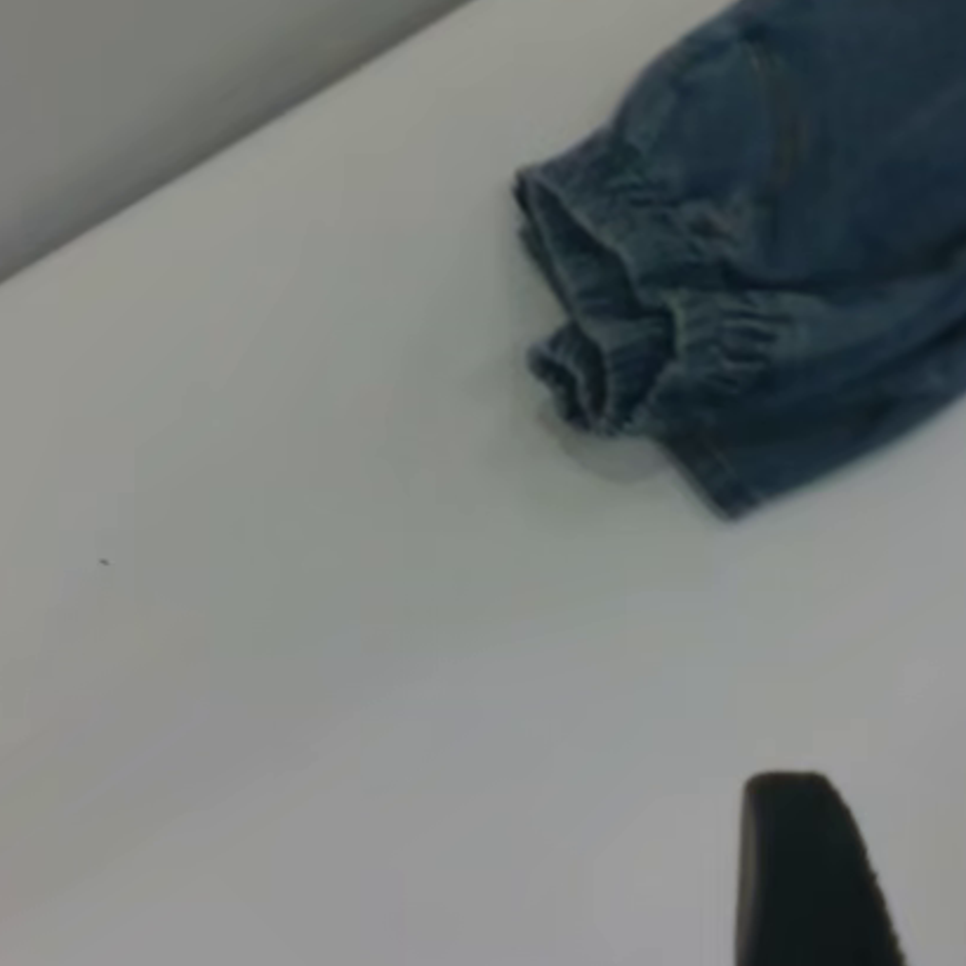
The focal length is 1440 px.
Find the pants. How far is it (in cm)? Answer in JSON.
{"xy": [830, 227], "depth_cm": 58.3}
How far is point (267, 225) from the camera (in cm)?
70.4
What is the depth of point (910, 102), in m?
0.599
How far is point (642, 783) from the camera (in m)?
0.556
